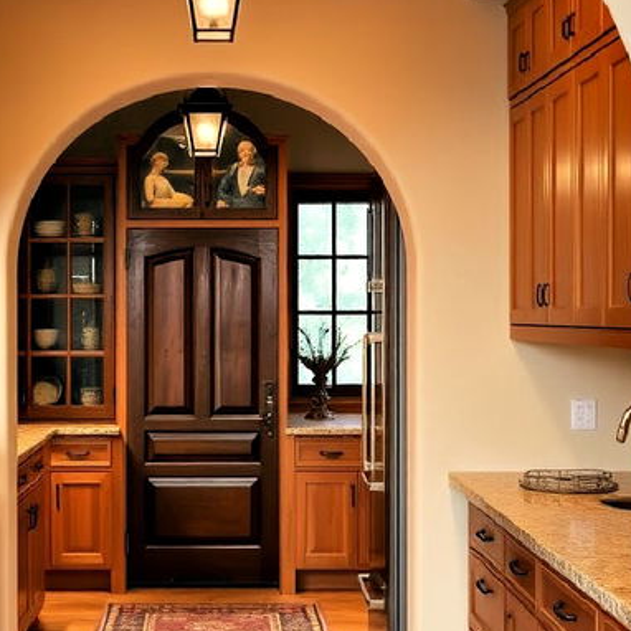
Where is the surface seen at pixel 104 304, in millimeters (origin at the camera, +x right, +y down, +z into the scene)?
(-1166, -58, 7055)

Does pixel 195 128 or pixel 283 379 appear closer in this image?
pixel 195 128

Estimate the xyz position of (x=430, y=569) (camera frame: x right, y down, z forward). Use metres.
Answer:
(0.39, 0.87, 4.53)

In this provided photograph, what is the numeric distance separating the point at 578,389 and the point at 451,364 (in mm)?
450

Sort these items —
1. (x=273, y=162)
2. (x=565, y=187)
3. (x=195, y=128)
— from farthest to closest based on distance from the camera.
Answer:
1. (x=273, y=162)
2. (x=195, y=128)
3. (x=565, y=187)

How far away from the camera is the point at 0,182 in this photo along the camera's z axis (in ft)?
14.5

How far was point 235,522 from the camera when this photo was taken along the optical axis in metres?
6.94

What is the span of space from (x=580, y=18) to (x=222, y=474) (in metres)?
3.84

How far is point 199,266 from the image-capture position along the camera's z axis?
6889 millimetres

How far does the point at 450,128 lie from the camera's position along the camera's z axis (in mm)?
4526

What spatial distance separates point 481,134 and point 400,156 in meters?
0.30

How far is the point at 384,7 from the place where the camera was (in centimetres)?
452

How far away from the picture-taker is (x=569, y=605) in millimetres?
3184

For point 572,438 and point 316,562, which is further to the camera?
point 316,562

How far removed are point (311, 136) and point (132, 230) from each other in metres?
1.29

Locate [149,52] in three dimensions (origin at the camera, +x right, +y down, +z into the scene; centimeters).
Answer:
(-58, -93, 445)

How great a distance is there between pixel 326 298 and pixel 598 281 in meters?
4.01

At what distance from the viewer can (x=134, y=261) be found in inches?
270

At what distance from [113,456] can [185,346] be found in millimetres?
704

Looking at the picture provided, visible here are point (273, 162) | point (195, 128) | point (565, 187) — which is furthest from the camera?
point (273, 162)

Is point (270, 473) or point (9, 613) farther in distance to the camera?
point (270, 473)

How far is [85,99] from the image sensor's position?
4431 mm

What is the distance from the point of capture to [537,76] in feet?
13.7
